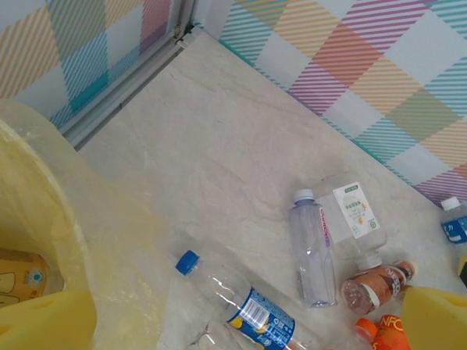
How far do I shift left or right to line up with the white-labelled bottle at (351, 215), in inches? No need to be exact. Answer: Right: 7 inches.
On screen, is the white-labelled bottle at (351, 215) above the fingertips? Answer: Yes.
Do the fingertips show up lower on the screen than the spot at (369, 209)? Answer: Yes.
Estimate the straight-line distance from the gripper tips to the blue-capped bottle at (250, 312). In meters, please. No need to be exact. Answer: About 0.31 meters.
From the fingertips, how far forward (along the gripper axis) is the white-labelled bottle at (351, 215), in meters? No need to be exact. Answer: About 0.37 meters.
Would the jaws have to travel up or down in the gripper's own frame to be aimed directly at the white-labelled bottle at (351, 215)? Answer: Down.
